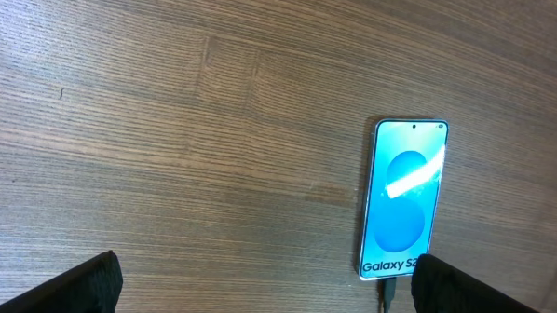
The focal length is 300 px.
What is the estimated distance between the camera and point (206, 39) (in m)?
0.207

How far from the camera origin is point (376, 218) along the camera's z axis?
0.865 ft

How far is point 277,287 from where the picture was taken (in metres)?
0.262

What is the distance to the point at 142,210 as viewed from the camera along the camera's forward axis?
0.219 meters

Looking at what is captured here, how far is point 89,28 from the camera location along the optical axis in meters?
0.188

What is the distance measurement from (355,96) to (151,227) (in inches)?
7.38

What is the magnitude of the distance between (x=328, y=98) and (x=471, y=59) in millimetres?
135

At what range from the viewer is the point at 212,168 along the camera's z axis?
22.6 cm

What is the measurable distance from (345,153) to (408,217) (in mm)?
86

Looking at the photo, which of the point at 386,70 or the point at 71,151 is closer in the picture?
the point at 71,151

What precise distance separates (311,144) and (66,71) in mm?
176

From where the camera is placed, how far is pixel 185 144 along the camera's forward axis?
0.218 meters

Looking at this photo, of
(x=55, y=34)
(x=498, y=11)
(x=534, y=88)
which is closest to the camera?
(x=55, y=34)

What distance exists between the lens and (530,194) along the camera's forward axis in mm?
313

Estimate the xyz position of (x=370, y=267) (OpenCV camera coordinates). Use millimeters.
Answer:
(83, 100, 272)

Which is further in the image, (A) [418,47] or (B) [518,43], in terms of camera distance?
(B) [518,43]

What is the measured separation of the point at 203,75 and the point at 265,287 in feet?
0.593

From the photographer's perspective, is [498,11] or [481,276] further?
[481,276]

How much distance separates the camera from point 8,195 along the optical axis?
0.195 metres

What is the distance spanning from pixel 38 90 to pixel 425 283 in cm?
23.4

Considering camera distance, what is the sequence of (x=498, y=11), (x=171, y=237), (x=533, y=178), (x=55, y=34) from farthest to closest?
(x=533, y=178) → (x=498, y=11) → (x=171, y=237) → (x=55, y=34)

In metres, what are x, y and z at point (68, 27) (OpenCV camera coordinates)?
(-0.131, -0.081, 0.185)

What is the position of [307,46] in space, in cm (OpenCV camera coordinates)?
(2.2, -8.2, 22.5)
